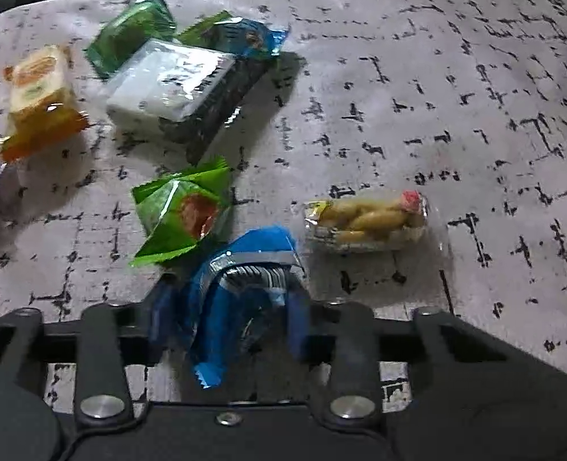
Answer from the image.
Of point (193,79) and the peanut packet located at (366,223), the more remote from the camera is point (193,79).
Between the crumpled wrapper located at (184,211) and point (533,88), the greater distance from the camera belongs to point (533,88).
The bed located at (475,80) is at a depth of 215 mm.
